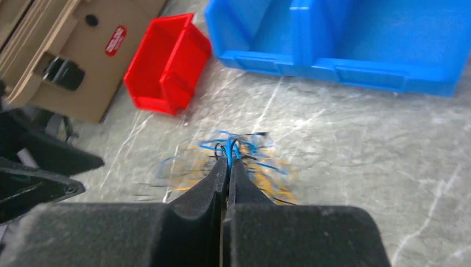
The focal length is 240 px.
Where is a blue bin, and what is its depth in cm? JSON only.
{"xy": [385, 44], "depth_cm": 31.1}
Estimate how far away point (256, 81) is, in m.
0.400
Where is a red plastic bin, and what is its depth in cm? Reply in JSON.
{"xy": [169, 97], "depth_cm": 41.3}
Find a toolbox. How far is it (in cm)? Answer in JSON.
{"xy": [71, 39], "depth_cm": 48.2}
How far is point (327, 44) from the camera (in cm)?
31.5
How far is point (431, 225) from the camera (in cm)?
23.3
